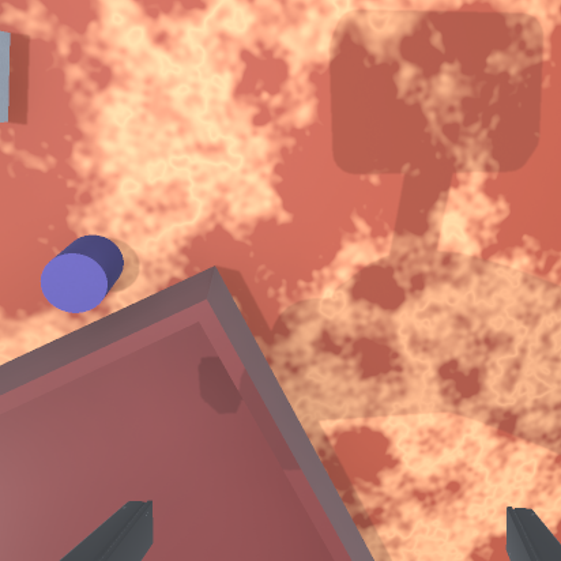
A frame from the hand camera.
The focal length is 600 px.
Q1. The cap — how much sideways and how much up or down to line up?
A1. Left by 7 centimetres, then up by 6 centimetres

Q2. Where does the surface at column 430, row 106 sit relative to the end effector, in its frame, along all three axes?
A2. Right by 3 centimetres, then up by 11 centimetres, then forward by 6 centimetres

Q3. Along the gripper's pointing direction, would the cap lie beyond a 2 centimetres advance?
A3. Yes

